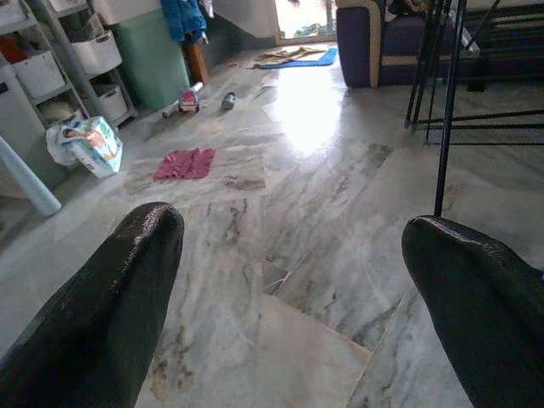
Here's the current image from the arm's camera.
300 mm: is the surface at <429, 371> farther than that from the camera?

Yes.

Compare the depth of the surface at <405, 235> and the surface at <227, 267>. Which is farther?

The surface at <227, 267>.

What's the distance from my viewpoint to the surface at <311, 158>?

1443 mm.

Camera-wise, the surface at <439, 303> or the surface at <189, 280>, which is closer?

The surface at <439, 303>.

Give me the range from the camera to the surface at <9, 161>.

1260 mm.

